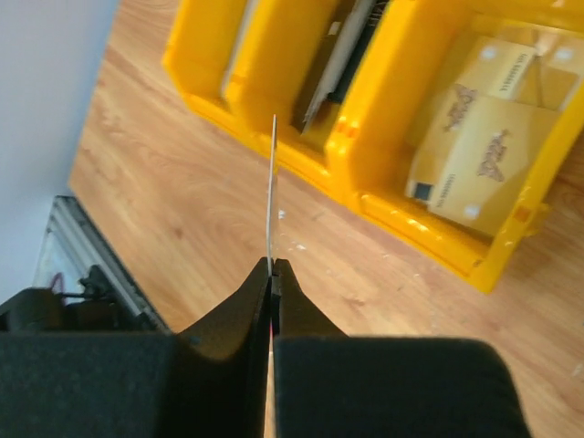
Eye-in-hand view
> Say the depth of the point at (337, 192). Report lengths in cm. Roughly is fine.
30 cm.
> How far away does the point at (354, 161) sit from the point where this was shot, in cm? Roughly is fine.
Roughly 26 cm.
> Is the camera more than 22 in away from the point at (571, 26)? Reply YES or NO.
NO
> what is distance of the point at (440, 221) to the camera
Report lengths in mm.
Depth: 272 mm.
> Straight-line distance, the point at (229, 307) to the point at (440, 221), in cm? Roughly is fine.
I get 21 cm.
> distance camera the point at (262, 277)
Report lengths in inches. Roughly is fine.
It's about 5 in away.
